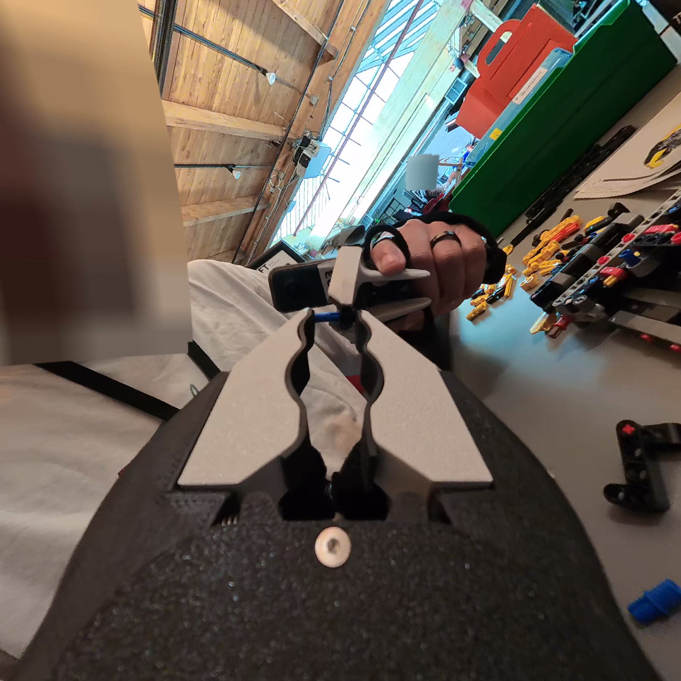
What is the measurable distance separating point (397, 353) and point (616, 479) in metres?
0.110

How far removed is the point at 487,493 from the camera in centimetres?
6.1

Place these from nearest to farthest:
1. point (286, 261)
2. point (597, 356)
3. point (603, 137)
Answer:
1. point (597, 356)
2. point (603, 137)
3. point (286, 261)

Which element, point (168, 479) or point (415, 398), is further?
point (415, 398)

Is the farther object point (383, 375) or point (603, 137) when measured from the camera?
point (603, 137)

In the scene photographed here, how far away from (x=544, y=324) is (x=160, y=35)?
316.9 cm

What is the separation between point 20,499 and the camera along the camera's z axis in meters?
0.213

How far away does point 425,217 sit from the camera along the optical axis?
264mm

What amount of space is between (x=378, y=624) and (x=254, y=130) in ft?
15.780

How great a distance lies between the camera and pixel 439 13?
4.871 metres

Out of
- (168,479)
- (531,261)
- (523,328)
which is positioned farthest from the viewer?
(531,261)

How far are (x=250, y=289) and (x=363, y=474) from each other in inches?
11.82

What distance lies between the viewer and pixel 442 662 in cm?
3.8

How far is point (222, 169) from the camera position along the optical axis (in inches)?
166.67

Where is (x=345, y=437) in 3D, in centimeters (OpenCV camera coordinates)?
(0.5, 11.4, 34.7)

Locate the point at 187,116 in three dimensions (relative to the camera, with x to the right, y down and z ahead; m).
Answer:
(-1.521, -2.218, 2.949)

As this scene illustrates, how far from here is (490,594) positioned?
4.4cm

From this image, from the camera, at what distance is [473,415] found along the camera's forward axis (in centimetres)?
7.9

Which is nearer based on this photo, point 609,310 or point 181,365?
point 609,310

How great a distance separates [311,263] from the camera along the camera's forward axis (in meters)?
0.287

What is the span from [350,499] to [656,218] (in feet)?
0.889

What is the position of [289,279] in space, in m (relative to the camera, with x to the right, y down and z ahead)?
(-0.049, -0.058, 0.282)

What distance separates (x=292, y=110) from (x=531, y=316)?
18.656 ft
